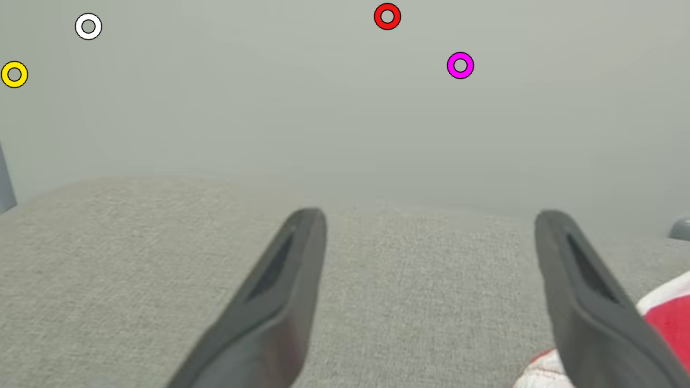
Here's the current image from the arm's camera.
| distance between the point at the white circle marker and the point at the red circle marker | 387 mm |
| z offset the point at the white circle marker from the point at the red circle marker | 118 mm |
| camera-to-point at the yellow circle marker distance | 826 mm |
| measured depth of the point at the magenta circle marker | 638 mm |
